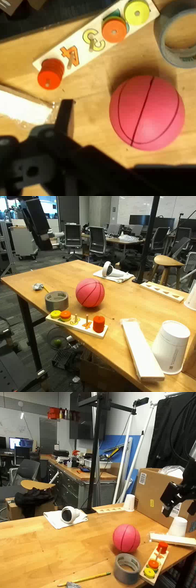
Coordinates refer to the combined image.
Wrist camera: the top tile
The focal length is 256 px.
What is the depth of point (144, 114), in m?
0.36
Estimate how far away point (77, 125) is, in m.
0.52
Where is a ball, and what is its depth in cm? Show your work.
Location: (147, 113)
Endpoints: (147, 75), (147, 151)
Size in pixels = 151 - 75 = 76 px
Actual size ≈ 11.5 cm
Depth = focal length · actual size / size in pixels = 256 · 11.5 / 76 = 38.7 cm
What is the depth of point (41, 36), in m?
0.41
